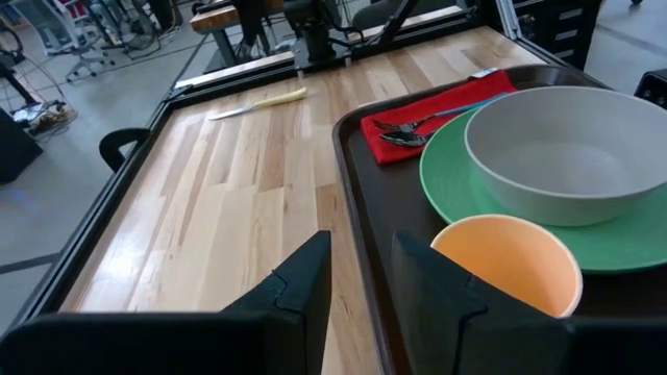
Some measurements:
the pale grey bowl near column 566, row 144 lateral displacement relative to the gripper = right: 10 in
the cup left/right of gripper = right
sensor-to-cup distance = 10 in
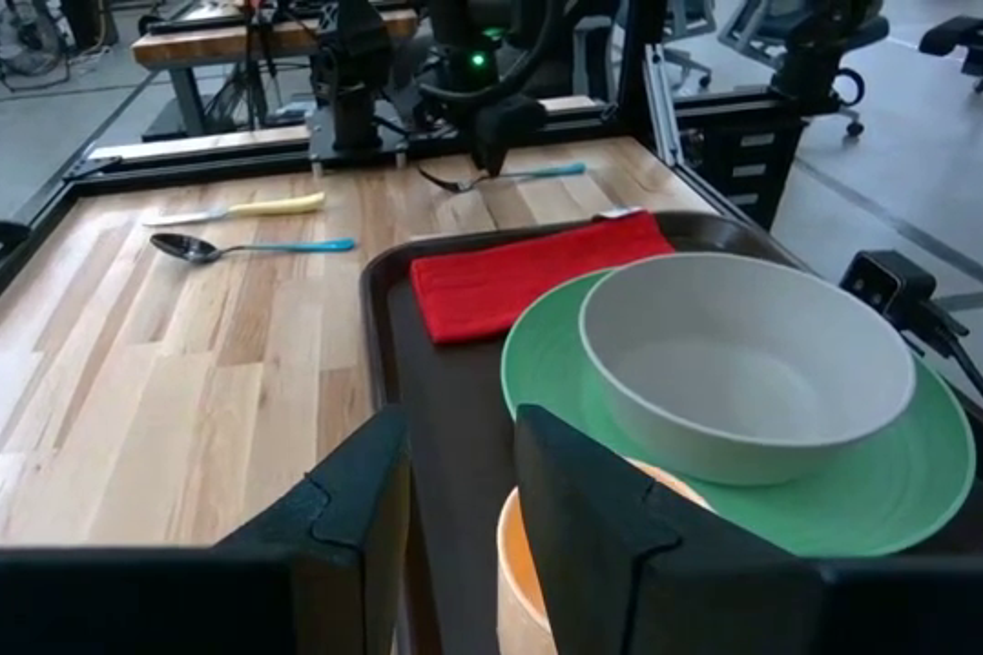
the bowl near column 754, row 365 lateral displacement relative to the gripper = right: 9 in
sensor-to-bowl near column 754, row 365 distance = 16 in
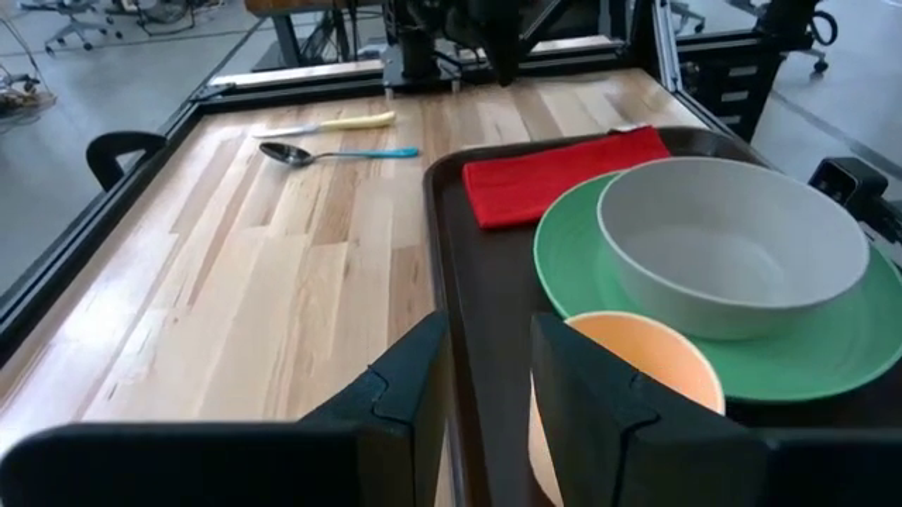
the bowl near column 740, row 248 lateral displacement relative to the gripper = right: 9 in
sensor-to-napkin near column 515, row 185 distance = 20 in
